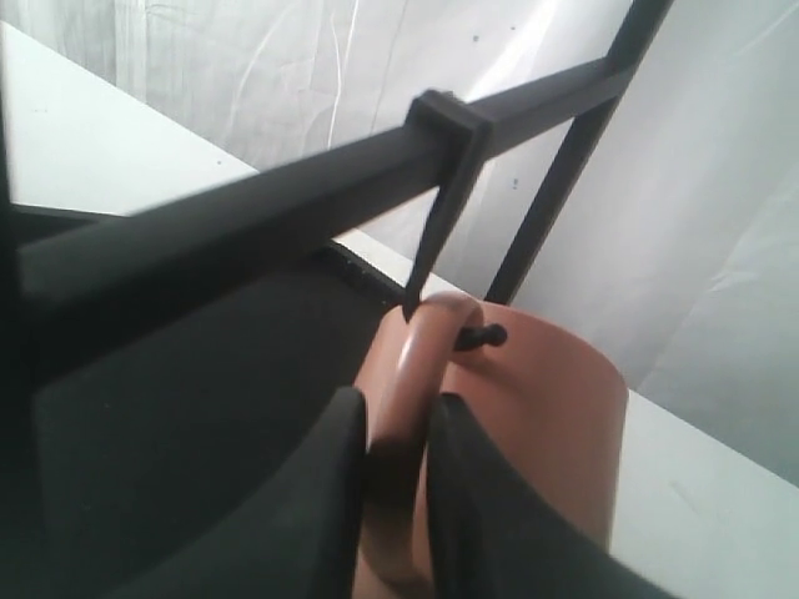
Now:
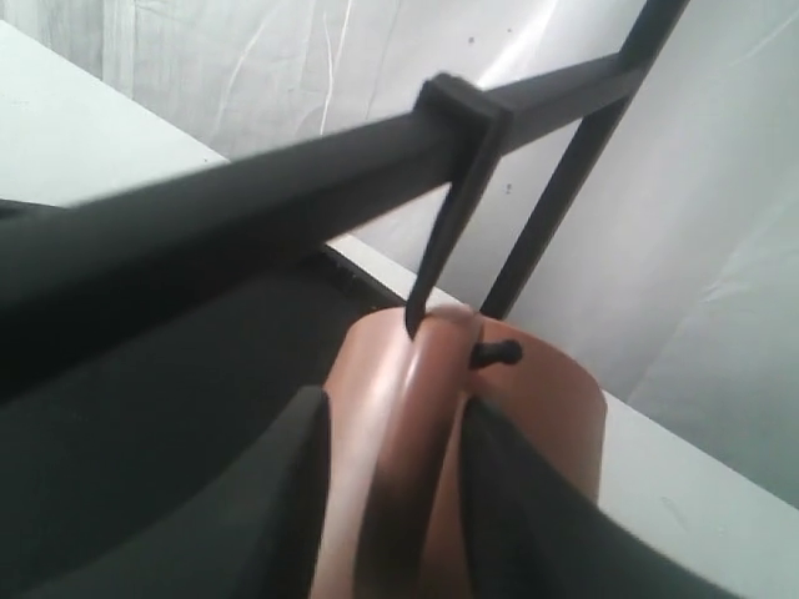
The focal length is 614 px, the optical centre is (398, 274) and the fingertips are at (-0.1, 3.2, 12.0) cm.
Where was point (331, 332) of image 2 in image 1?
[343, 325]
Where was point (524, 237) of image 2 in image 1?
[524, 230]
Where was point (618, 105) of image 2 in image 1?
[607, 105]
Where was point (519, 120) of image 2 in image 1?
[499, 129]
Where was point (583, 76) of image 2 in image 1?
[567, 83]
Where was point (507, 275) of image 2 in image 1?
[509, 265]
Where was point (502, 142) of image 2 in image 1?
[484, 149]
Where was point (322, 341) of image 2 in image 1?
[335, 333]
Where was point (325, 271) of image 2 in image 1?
[336, 267]
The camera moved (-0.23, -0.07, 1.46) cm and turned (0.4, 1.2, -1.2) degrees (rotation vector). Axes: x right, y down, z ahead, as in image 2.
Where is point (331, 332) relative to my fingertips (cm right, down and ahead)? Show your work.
Match in image 1: (343, 325)
Lens distortion: small
Without the rotation = (343, 325) rotated by (-0.4, -1.2, 1.2) degrees = (329, 328)
Parallax in y = 328 − 332 = -4 px, too small to triangulate
Depth by eye ≈ 28.2 cm
Right of the camera = (x − centre x) × depth / focal length = (331 − 398) × 28.2 / 614 = -3.1 cm
Down from the camera = (y − centre y) × depth / focal length = (332 − 274) × 28.2 / 614 = 2.7 cm
Offset = (right, down, depth) − fingertips = (-3.1, 2.7, 28.2) − (-0.1, 3.2, 12.0) = (-3.0, -0.5, 16.2) cm
Between the fingers? no
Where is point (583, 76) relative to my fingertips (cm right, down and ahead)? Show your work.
Match in image 1: (567, 83)
Lens distortion: small
Without the rotation = (567, 83) rotated by (-0.4, -1.2, 1.2) degrees = (557, 92)
Parallax in x = 557 − 583 = -26 px
Pixels from centre = 557 − 398 = 159 px
Depth = (focal length × move right − pixels from centre × move ahead) / parallax = (614 × (-0.23) − 159 × 1.46) / (-26) = (-141.22 − 232.14) / (-26) = -373.36 / (-26) = 14.4 cm
Right of the camera = (x − centre x) × depth / focal length = (583 − 398) × 14.4 / 614 = 4.3 cm
Down from the camera = (y − centre y) × depth / focal length = (76 − 274) × 14.4 / 614 = -4.6 cm
Offset = (right, down, depth) − fingertips = (4.3, -4.6, 14.4) − (-0.1, 3.2, 12.0) = (4.4, -7.8, 2.4) cm
Between the fingers? no
